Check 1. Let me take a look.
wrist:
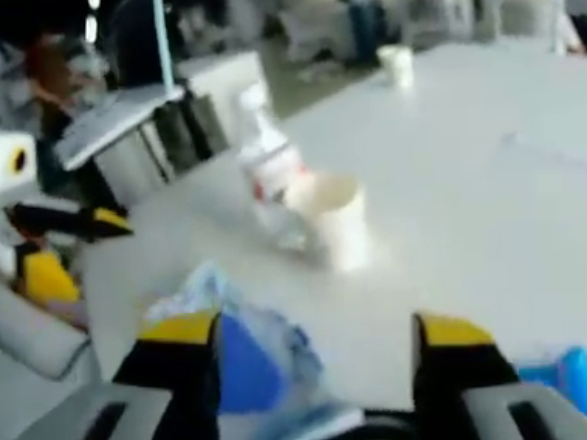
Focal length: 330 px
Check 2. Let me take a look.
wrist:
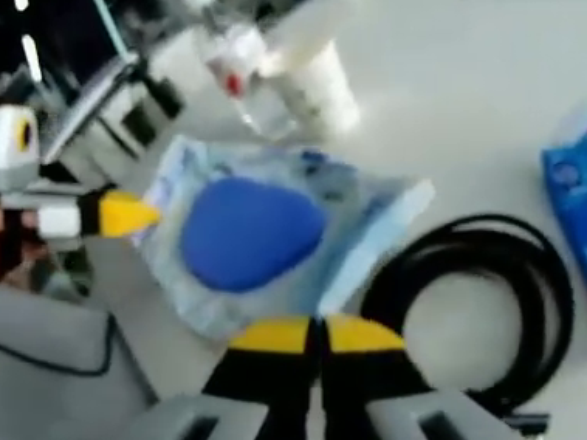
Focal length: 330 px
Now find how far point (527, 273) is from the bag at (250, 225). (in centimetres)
approximately 15 cm
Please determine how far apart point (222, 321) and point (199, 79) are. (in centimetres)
approximately 200 cm
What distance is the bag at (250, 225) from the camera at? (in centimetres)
approximately 19 cm
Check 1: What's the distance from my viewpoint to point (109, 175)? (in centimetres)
approximately 166 cm
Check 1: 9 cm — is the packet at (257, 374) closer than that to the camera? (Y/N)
N
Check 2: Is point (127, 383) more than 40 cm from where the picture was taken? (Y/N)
N
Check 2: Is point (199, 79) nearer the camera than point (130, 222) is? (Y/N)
N
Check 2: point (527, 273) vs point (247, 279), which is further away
point (247, 279)
